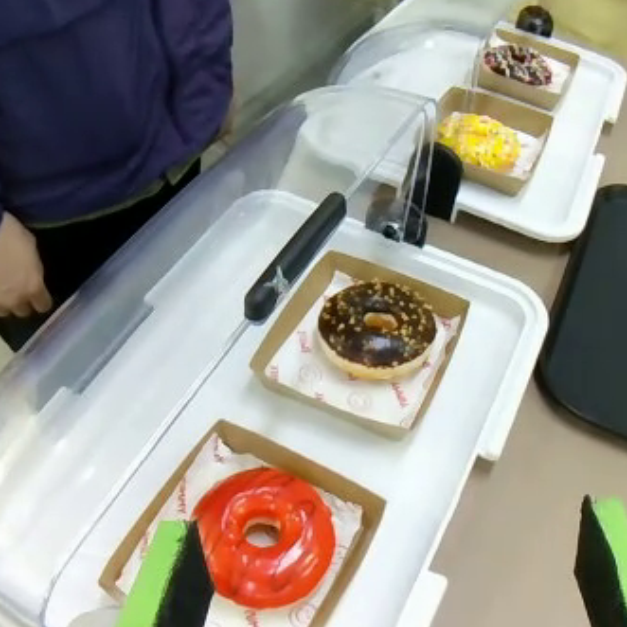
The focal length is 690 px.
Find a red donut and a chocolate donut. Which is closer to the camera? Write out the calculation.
Red donut: at (273, 574), depth ≈ 38.6 cm
Chocolate donut: at (374, 326), depth ≈ 53.3 cm
Comparison: 38.6 < 53.3
Closer to the camera: red donut
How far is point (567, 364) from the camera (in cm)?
56.2
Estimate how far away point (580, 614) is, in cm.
41.8
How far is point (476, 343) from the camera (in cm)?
56.1
